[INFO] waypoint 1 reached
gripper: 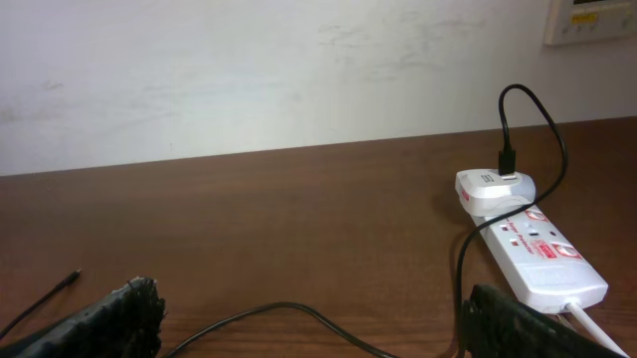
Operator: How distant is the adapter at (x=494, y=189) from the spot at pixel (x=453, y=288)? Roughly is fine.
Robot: 111 mm.
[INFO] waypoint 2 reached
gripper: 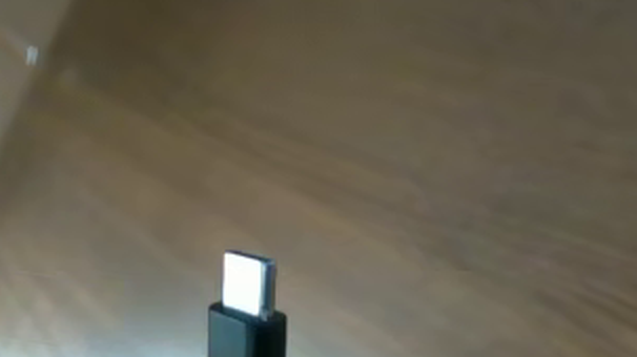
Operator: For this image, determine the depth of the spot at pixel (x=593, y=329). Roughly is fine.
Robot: 333 mm.
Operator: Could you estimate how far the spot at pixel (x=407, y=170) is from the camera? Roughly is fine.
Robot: 437 mm.
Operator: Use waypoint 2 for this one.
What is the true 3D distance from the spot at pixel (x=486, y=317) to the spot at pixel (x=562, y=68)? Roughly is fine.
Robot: 146 mm.
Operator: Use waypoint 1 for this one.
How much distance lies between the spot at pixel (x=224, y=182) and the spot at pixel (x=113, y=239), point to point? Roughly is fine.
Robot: 179 mm.
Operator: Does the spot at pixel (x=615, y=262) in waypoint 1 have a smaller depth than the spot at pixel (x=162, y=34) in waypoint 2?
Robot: Yes.
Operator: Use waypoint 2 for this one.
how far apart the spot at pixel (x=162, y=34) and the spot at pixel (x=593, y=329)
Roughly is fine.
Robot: 508 mm.
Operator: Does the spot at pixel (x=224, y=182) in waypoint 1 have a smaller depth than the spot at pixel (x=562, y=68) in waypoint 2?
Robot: No.
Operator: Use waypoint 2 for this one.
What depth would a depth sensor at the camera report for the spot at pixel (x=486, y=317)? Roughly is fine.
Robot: 367 mm.
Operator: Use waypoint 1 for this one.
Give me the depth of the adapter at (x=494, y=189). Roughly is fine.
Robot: 329 mm.
